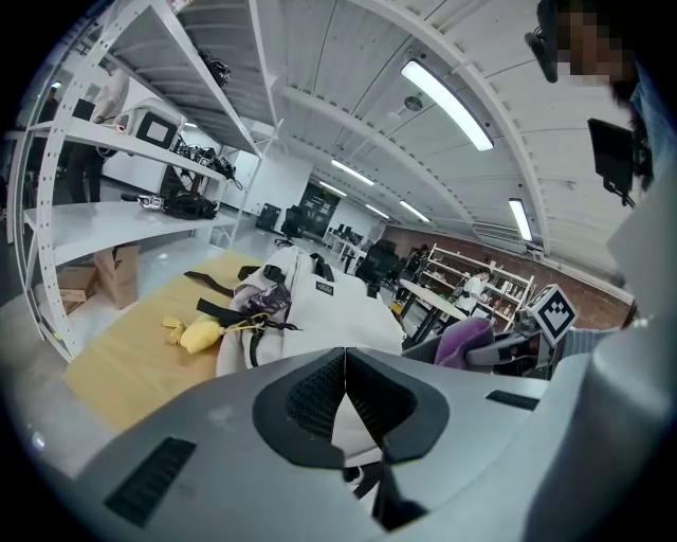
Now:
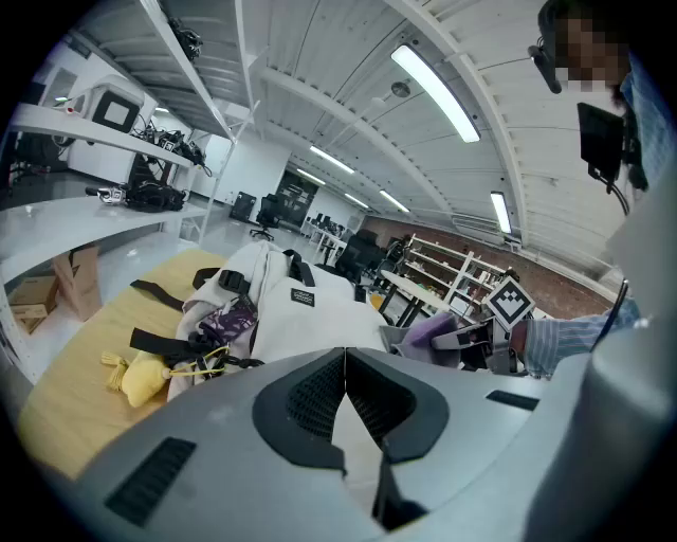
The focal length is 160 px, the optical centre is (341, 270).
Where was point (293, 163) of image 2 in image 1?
[316, 176]
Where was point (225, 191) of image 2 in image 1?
[252, 202]
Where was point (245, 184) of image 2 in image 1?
[271, 196]
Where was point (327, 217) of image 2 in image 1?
[348, 228]
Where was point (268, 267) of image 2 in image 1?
[298, 265]
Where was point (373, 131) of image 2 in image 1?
[391, 144]
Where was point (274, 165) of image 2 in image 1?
[298, 178]
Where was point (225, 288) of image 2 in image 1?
[268, 277]
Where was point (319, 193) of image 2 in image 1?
[341, 204]
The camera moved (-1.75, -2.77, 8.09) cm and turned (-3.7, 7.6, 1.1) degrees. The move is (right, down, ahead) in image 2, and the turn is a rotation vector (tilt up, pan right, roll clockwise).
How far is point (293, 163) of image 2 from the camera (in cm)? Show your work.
Match in image 1: (316, 176)
Lens distortion: too large to triangulate
Depth by eye ≈ 456.0 cm
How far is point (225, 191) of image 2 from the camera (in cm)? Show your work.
Match in image 1: (252, 202)
Lens distortion: too large to triangulate
Depth by eye ≈ 396.0 cm
